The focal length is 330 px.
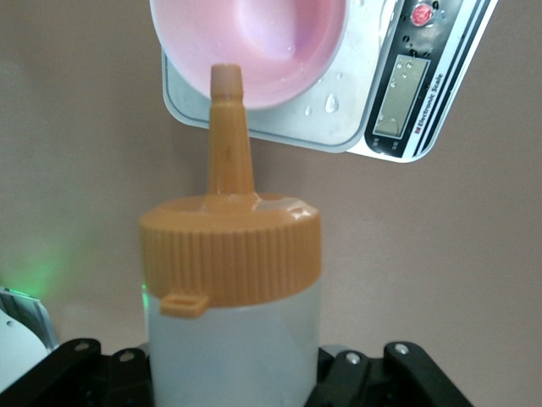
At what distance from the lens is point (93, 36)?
256 mm

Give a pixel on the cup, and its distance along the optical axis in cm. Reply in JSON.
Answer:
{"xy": [254, 42], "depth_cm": 19.9}

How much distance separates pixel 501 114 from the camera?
237mm

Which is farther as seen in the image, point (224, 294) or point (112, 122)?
point (112, 122)

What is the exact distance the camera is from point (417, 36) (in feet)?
0.66

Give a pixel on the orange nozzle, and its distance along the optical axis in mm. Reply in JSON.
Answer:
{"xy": [228, 127], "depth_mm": 92}

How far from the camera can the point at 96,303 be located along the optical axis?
0.45m

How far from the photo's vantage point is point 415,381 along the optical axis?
89mm

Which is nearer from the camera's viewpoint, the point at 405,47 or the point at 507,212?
the point at 405,47

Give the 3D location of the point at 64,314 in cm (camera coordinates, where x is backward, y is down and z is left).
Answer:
(-47.2, 15.9, 30.3)

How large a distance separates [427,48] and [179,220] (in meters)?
0.20

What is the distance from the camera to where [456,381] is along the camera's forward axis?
40.2cm

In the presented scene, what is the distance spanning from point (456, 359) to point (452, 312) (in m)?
0.08

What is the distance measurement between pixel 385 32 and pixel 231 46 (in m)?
0.09

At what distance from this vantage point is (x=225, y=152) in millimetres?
91

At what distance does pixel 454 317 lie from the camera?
0.35m

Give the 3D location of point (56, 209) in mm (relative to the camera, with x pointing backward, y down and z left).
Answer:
(-363, 5, 243)

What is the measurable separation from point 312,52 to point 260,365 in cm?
15.7

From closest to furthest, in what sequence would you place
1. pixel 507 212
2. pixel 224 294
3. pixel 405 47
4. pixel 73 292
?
pixel 224 294 → pixel 405 47 → pixel 507 212 → pixel 73 292
